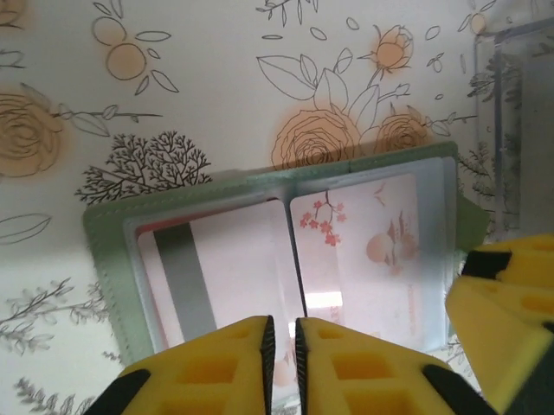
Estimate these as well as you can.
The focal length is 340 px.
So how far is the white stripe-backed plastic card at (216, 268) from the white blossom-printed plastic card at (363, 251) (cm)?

approx 6.1 centimeters

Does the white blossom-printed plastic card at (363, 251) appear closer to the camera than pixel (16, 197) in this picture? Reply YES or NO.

NO.

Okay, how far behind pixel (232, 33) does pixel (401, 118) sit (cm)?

Around 2.9 centimeters, I think.

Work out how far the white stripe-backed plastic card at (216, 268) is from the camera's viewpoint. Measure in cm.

12.8 centimeters or so.

